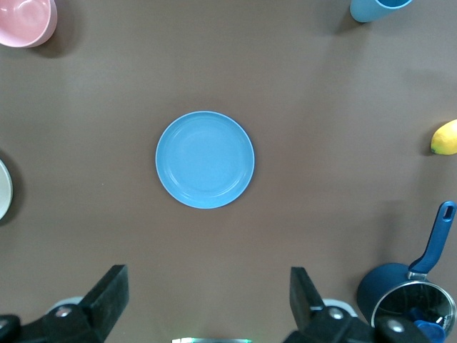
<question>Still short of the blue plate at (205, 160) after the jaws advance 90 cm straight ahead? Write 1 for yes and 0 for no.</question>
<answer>0</answer>
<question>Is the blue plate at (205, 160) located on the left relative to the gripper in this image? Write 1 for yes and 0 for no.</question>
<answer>1</answer>
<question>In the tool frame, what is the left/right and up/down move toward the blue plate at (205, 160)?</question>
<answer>left 3.7 cm / up 3.7 cm</answer>
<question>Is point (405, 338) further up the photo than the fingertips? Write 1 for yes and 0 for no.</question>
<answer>0</answer>
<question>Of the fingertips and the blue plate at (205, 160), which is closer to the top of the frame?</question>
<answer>the blue plate at (205, 160)</answer>
